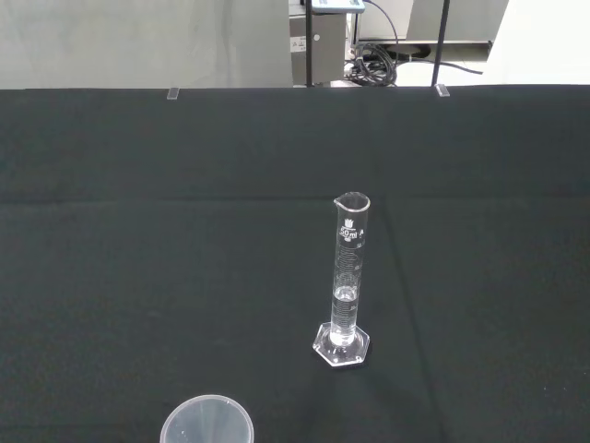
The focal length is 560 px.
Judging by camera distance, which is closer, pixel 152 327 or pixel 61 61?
pixel 152 327

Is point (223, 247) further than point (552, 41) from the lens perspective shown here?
No

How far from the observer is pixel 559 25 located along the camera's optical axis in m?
1.54

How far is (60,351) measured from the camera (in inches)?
23.70

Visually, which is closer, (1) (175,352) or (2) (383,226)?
(1) (175,352)

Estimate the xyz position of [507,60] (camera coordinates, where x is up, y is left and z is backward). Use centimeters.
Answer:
(48.5, -62.8, -170.0)

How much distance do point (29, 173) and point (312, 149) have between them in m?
0.43

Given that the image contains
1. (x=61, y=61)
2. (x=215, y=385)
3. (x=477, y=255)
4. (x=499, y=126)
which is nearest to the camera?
(x=215, y=385)

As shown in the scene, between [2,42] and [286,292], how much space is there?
158.5cm

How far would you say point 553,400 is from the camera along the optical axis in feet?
1.85

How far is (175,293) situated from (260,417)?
7.53 inches

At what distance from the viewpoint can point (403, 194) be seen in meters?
0.81

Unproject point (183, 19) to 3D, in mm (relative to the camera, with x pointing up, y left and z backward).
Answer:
(703, 394, -1967)

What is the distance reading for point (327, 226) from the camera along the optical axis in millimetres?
758

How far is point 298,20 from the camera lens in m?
2.14

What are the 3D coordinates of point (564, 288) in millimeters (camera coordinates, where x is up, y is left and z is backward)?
(-79, -318, -677)

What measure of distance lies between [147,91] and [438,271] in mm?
644

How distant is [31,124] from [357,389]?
2.348 feet

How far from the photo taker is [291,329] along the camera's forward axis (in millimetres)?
626

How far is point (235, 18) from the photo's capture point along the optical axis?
6.665ft

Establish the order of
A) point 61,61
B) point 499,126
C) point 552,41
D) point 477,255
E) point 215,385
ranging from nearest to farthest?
point 215,385, point 477,255, point 499,126, point 552,41, point 61,61

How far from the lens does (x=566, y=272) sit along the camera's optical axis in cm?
69.8

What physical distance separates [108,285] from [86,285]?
0.03 metres
